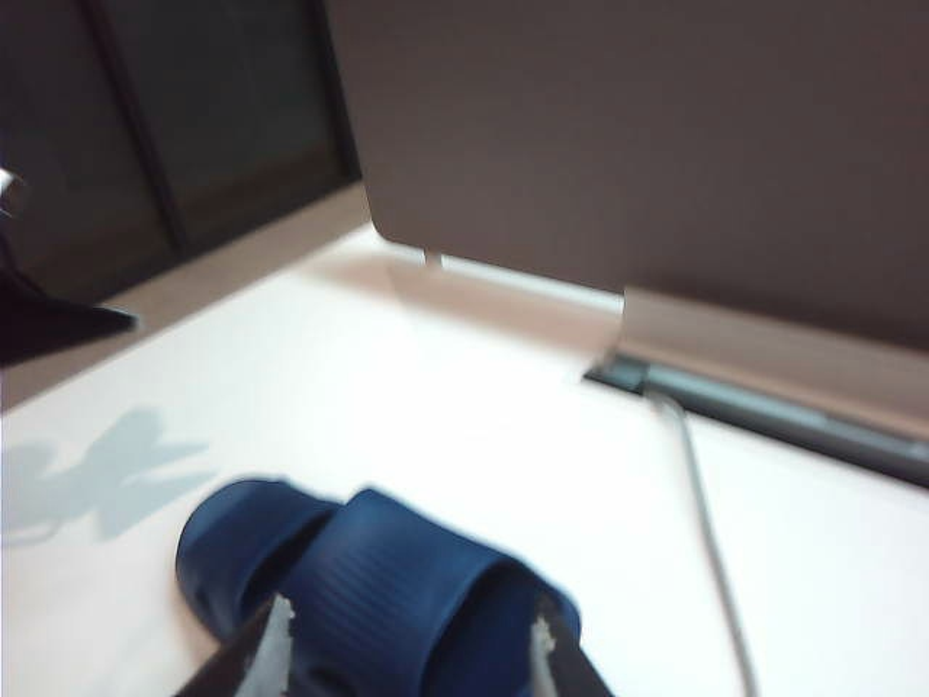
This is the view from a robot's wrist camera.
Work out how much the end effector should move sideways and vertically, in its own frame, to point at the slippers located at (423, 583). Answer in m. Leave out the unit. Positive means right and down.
[-0.021, 0.208]
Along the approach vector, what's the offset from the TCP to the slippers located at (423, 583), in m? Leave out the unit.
0.170
